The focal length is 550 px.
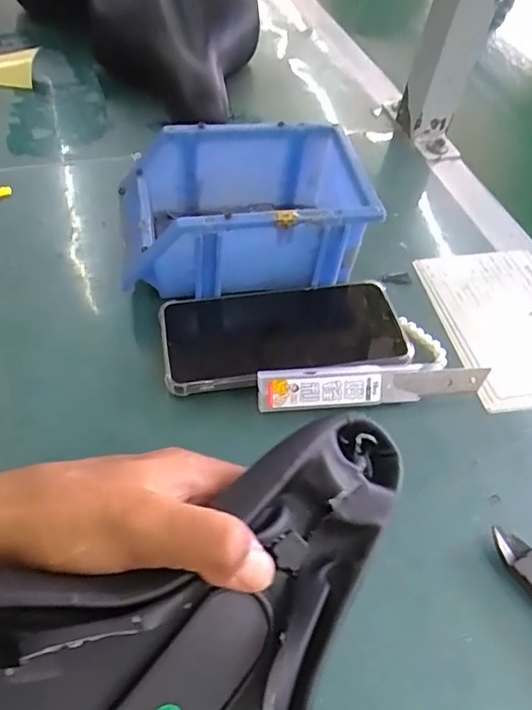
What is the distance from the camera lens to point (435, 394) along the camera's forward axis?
376mm

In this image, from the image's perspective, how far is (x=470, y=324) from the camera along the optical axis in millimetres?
429

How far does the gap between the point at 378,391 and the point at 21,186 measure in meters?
0.358

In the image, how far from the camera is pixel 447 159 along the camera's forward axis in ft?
1.919

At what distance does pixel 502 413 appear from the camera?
1.247ft

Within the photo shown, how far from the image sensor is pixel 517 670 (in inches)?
11.10

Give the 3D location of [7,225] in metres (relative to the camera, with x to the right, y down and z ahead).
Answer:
(-0.218, -0.109, 0.449)

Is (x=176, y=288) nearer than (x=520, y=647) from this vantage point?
No

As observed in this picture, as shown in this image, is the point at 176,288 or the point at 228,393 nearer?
the point at 228,393

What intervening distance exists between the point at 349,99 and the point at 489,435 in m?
0.434

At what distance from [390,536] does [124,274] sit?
0.250 m

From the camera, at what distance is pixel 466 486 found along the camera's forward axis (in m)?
0.344

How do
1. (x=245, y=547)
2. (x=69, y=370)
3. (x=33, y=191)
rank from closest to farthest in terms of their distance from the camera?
(x=245, y=547)
(x=69, y=370)
(x=33, y=191)

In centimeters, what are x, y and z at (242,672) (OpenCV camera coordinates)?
(-0.8, 11.2, 19.0)

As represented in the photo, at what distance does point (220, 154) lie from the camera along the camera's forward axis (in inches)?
17.53

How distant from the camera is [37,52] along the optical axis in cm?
61.8

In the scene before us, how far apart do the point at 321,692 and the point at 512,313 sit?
1.016 feet

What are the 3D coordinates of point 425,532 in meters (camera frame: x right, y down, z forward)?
(0.089, 0.100, 0.313)

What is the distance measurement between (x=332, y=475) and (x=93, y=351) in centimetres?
24.4

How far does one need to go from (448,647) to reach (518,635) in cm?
4.2

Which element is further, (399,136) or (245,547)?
(399,136)

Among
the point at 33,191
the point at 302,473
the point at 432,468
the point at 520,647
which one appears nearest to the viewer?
the point at 302,473

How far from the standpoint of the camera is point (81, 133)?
1.857 feet
